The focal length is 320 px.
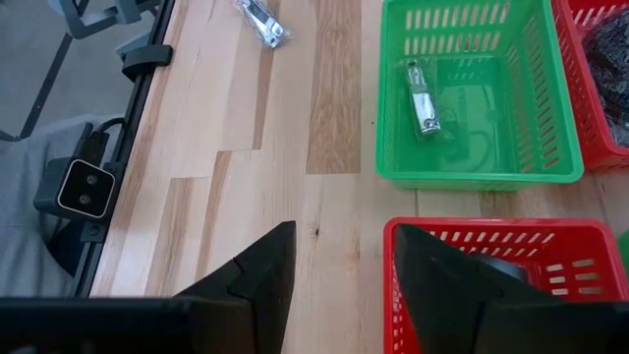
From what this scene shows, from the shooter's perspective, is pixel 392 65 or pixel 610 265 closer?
pixel 610 265

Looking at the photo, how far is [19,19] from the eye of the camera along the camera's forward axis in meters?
2.15

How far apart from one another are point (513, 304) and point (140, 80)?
41.0cm

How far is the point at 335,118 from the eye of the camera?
0.29 metres

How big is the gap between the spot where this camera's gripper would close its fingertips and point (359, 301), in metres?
0.14

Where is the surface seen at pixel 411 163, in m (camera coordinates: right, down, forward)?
(0.078, -0.012, 0.255)

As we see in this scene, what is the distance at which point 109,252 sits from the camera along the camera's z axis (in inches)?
11.34

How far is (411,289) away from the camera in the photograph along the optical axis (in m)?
0.09

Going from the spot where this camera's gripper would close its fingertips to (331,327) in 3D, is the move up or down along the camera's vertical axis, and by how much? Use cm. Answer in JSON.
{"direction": "down", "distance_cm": 8.7}

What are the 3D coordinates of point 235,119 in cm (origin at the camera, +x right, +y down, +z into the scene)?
(-7.6, -5.8, 31.3)

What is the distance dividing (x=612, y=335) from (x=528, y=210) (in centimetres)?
22.5

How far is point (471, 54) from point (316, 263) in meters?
0.22

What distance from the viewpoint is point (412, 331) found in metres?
0.20

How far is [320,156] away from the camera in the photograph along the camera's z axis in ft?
0.91

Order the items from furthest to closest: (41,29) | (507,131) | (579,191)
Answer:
(41,29), (507,131), (579,191)

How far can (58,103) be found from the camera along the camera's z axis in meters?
1.76

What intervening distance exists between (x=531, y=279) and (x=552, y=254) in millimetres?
27

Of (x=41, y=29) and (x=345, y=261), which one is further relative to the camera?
(x=41, y=29)

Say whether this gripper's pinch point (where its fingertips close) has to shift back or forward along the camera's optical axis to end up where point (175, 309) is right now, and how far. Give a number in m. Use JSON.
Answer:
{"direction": "back", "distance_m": 0.074}

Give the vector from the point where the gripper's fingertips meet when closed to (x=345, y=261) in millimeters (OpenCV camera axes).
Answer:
(14, 44, 132)

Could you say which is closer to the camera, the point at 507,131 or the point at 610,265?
the point at 610,265

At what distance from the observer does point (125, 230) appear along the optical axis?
0.29 m

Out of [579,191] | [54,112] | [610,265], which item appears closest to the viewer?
[610,265]

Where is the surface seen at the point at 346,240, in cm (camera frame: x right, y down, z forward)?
(2.5, 4.8, 24.7)

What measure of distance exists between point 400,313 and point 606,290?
102 millimetres

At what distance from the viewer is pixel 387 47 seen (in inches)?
9.38

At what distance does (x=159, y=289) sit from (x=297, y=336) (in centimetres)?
12.4
